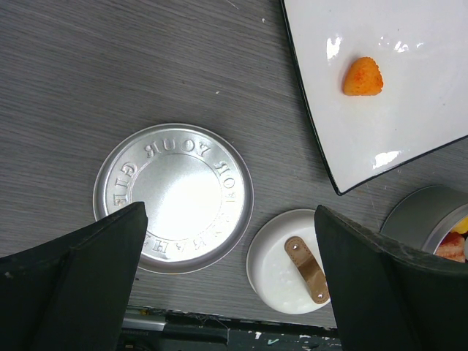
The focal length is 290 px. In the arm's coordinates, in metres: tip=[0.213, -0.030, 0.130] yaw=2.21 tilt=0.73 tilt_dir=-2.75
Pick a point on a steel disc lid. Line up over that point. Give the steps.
Steel disc lid: pixel (191, 178)
Spot straight below the gripper: (203, 173)
Gap right in the picture ~ -0.011 m
Gap up in the picture ~ -0.005 m
Picture right, in the arm's axes = (cos(yaw), sin(yaw)) = (cos(2.21), sin(2.21)) = (-0.597, 0.803)
Picture up, in the arm's axes = (-sin(yaw), cos(yaw)) = (-0.803, -0.597)
Move = gap right * picture right + gap up * picture up = -0.011 * (-0.597, 0.803) + (-0.005) * (-0.803, -0.597) = (0.011, -0.006) m
New position = tip + move = (0.213, -0.030) + (0.011, -0.006) = (0.224, -0.036) m
Length of the move = sqrt(0.011**2 + (-0.006)**2) = 0.013 m
Lined up before the move (within 0.02 m)? 0.013 < 0.02, so yes
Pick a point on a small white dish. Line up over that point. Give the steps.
Small white dish: pixel (275, 278)
Spot straight below the gripper: (203, 173)
Gap right in the picture ~ 0.065 m
Gap up in the picture ~ -0.099 m
Picture right, in the arm's axes = (cos(yaw), sin(yaw)) = (cos(2.21), sin(2.21)) = (-0.597, 0.803)
Picture up, in the arm's axes = (-sin(yaw), cos(yaw)) = (-0.803, -0.597)
Move = gap right * picture right + gap up * picture up = 0.065 * (-0.597, 0.803) + (-0.099) * (-0.803, -0.597) = (0.041, 0.111) m
New position = tip + move = (0.213, -0.030) + (0.041, 0.111) = (0.254, 0.081) m
Length of the move = sqrt(0.041**2 + 0.111**2) = 0.118 m
Lined up before the move (within 0.02 m)? 0.118 >= 0.02, so no
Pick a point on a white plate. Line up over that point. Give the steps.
White plate: pixel (368, 134)
Spot straight below the gripper: (203, 173)
Gap right in the picture ~ 0.155 m
Gap up in the picture ~ 0.036 m
Picture right, in the arm's axes = (cos(yaw), sin(yaw)) = (cos(2.21), sin(2.21)) = (-0.597, 0.803)
Picture up, in the arm's axes = (-sin(yaw), cos(yaw)) = (-0.803, -0.597)
Move = gap right * picture right + gap up * picture up = 0.155 * (-0.597, 0.803) + 0.036 * (-0.803, -0.597) = (-0.121, 0.103) m
New position = tip + move = (0.213, -0.030) + (-0.121, 0.103) = (0.092, 0.073) m
Length of the move = sqrt((-0.121)**2 + 0.103**2) = 0.159 m
Lined up before the move (within 0.02 m)? 0.159 >= 0.02, so no
